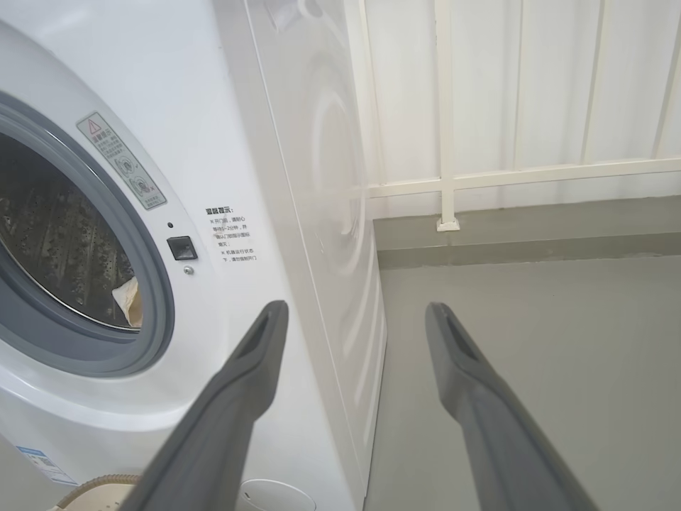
Input: I'm wondering how far the spot at pixel [340, 188] is from the spot at pixel [191, 61].
a: 27.5 cm b: 14.5 cm
Output: a: 27.5 cm
Input: Between the spot at pixel [191, 61] and the spot at pixel [134, 216], which is at greater depth?
a: the spot at pixel [134, 216] b: the spot at pixel [191, 61]
Output: a: the spot at pixel [134, 216]
Input: Which is nearer in depth, the spot at pixel [340, 188] or the spot at pixel [486, 47]?
a: the spot at pixel [340, 188] b: the spot at pixel [486, 47]
Output: a: the spot at pixel [340, 188]
Input: Length of the straight line joining the spot at pixel [486, 47] and the spot at pixel [324, 79]?
a: 43.8 cm b: 283.2 cm c: 81.6 cm d: 152.0 cm
Output: c: 81.6 cm
Input: please estimate depth for the spot at pixel [635, 44]
a: 36.4 cm b: 92.5 cm c: 58.0 cm
Output: b: 92.5 cm
